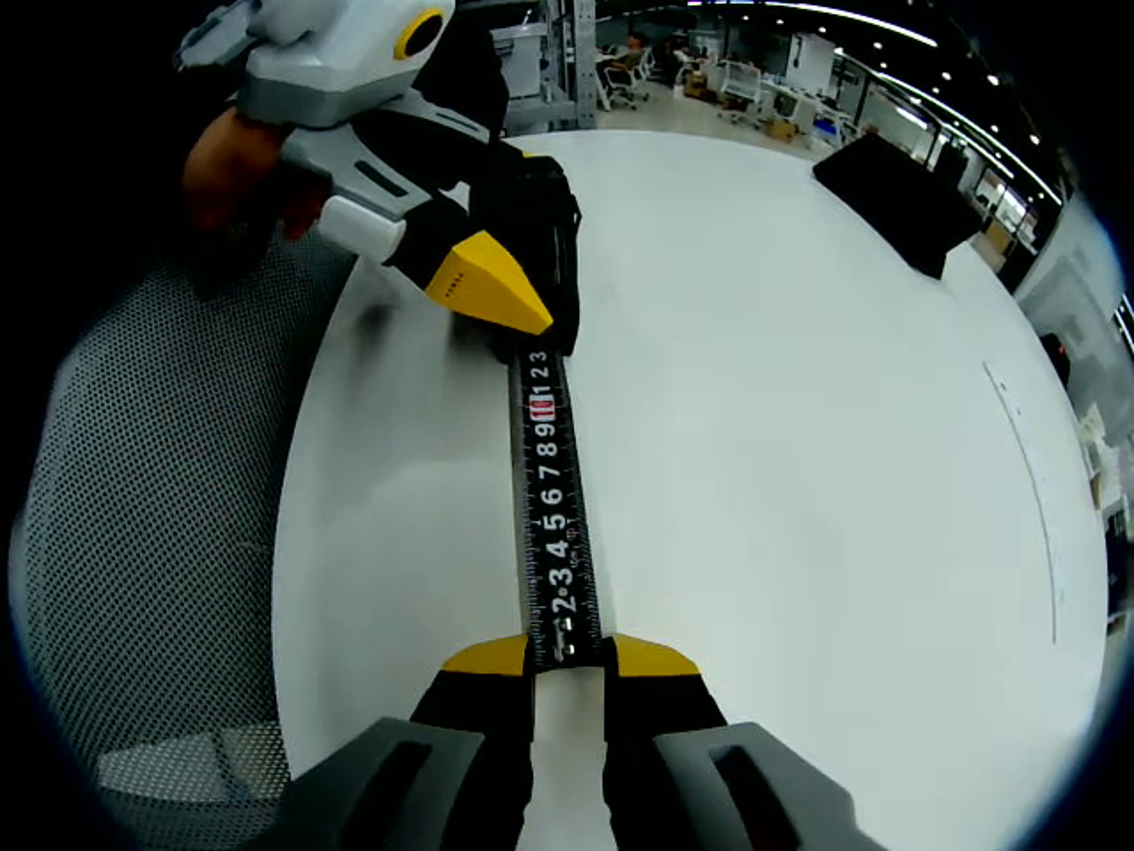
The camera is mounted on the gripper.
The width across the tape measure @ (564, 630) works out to 1 in.
